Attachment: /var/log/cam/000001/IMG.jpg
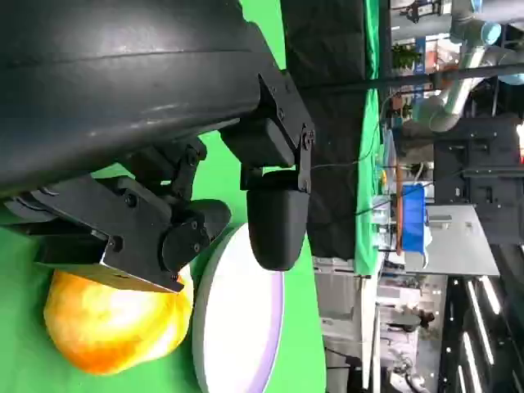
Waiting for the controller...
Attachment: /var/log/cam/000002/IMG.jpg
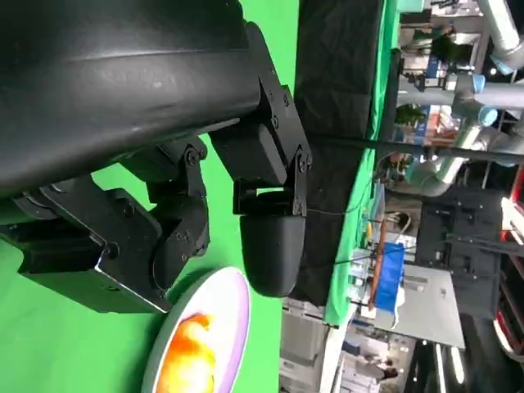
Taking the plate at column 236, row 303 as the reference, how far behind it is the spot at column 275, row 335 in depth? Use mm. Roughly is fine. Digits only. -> 251
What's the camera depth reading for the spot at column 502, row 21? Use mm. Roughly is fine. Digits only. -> 1343
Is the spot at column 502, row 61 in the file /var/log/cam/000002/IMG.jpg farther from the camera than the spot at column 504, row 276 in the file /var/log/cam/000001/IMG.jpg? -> no
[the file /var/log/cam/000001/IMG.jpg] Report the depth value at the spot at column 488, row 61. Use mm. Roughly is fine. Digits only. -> 1513
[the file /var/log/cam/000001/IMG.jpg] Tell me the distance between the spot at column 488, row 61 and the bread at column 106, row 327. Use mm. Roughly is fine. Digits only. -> 1906
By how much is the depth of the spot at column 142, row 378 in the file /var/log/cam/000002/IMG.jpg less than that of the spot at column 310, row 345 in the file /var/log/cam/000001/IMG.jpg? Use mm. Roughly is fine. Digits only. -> 396
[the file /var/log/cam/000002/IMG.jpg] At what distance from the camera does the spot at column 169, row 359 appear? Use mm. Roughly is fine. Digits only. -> 276
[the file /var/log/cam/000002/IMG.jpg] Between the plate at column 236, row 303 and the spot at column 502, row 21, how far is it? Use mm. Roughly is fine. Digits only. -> 1646
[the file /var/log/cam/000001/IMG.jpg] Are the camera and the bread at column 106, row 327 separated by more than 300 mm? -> no
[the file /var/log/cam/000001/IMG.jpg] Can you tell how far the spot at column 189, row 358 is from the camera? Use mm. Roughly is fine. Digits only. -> 276
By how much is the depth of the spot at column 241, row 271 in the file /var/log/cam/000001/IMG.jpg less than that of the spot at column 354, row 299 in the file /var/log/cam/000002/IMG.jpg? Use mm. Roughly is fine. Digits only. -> 892
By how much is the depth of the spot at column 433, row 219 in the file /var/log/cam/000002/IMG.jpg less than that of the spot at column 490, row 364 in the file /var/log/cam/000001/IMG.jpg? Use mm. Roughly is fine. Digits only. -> 1952
